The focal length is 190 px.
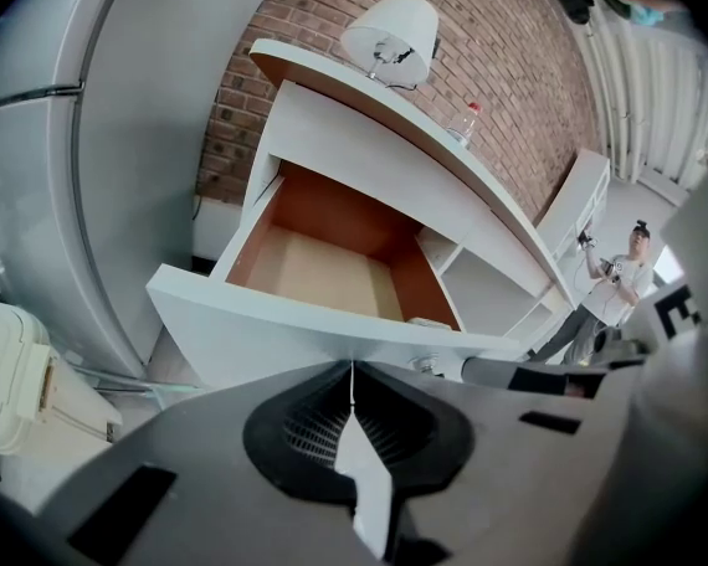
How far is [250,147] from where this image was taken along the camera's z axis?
520mm

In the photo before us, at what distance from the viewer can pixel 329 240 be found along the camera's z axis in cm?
35.8

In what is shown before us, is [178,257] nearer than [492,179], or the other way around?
[492,179]

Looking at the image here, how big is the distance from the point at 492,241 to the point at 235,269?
0.404 meters

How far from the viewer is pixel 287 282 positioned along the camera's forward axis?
274mm

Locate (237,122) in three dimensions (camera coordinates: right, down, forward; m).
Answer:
(-0.401, -0.549, 0.449)

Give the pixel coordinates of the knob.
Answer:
(422, 365)

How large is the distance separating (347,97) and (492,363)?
247 mm

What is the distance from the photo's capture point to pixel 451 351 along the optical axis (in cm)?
13.7

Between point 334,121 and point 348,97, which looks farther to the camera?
point 334,121

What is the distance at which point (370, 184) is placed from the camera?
0.669ft

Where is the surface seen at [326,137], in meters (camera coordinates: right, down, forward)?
(-0.029, -0.153, 0.163)

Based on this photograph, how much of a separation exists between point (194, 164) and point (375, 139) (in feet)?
2.148

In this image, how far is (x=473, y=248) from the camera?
30.9cm

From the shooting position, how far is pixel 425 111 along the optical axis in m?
0.564

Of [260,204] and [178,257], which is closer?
[260,204]

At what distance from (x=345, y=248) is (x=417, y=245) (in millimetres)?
144

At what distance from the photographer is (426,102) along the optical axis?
53.8 cm
